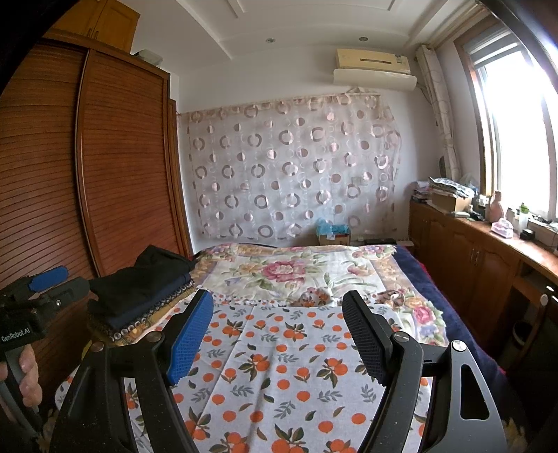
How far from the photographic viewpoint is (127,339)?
0.295 meters

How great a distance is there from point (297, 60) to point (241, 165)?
1266 mm

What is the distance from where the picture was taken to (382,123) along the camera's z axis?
5.858ft

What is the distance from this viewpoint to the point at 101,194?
0.702 metres

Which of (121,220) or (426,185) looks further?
(426,185)

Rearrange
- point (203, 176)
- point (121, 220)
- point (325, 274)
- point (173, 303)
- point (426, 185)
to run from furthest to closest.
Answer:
point (203, 176) > point (426, 185) > point (325, 274) > point (121, 220) > point (173, 303)

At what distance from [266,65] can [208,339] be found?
93.30 inches

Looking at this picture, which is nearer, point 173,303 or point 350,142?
point 173,303

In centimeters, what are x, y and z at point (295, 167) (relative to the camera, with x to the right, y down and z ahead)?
(15.2, -55.2, 201.0)

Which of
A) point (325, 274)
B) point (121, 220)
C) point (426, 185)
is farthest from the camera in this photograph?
point (426, 185)

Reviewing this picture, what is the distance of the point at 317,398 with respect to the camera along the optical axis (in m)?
0.237

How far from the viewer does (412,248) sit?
184.1 cm

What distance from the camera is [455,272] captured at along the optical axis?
46.81 inches

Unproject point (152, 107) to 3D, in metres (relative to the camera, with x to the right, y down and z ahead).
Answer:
(-0.729, -0.705, 0.988)

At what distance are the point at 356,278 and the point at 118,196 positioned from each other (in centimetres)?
122.5

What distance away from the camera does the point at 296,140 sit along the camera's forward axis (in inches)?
76.59

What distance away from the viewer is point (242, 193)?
212.3 centimetres

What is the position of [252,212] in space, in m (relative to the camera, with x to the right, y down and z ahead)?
(-0.259, -0.142, 2.153)

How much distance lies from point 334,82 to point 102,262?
2229 millimetres

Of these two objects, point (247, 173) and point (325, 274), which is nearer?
point (325, 274)

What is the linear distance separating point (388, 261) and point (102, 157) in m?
1.580

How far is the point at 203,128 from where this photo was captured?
201.3 centimetres

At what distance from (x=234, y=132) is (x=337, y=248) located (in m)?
1.462
